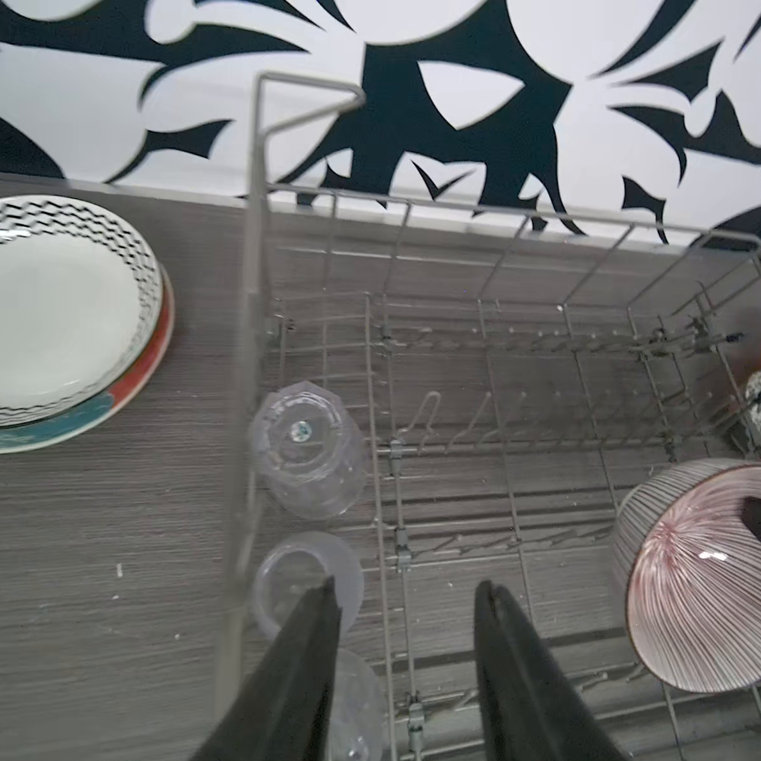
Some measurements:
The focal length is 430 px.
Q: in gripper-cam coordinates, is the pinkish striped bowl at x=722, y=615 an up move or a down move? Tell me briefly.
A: Go down.
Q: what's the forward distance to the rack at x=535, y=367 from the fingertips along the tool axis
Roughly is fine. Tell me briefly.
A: About 0.40 m along the axis.
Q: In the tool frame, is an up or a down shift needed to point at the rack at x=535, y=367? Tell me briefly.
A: The gripper should go down.
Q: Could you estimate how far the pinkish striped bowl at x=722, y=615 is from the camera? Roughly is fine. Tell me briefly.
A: The depth is 0.24 m.
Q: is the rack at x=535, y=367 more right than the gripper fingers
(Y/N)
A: Y
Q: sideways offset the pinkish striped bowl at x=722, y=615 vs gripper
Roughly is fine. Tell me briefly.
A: Best guess: 0.18 m right.
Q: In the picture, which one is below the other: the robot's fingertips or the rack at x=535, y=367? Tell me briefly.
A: The robot's fingertips appear below the rack at x=535, y=367 in the picture.
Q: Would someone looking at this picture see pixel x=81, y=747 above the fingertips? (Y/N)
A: N.
